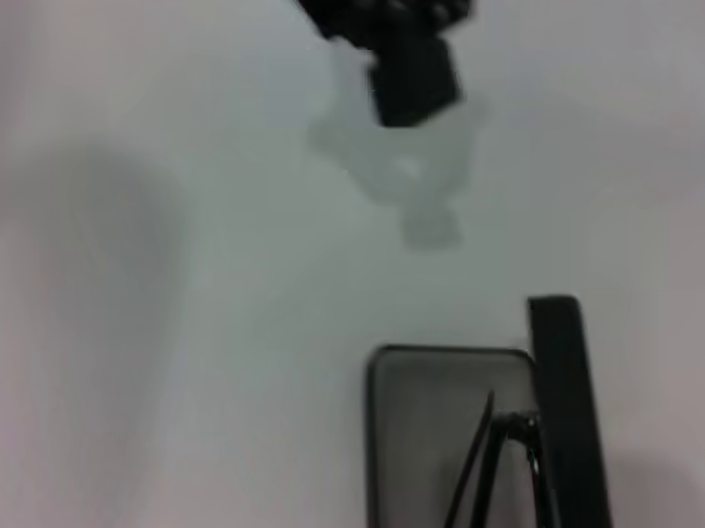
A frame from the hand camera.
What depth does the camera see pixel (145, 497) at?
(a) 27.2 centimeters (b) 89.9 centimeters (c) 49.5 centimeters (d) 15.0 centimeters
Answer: a
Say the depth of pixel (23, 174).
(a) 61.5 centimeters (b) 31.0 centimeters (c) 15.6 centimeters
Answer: b
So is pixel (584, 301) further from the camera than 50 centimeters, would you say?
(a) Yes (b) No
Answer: b
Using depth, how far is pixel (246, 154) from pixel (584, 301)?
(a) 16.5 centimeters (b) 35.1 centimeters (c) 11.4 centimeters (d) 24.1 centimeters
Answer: a
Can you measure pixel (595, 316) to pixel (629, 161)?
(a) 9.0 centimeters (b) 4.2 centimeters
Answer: a
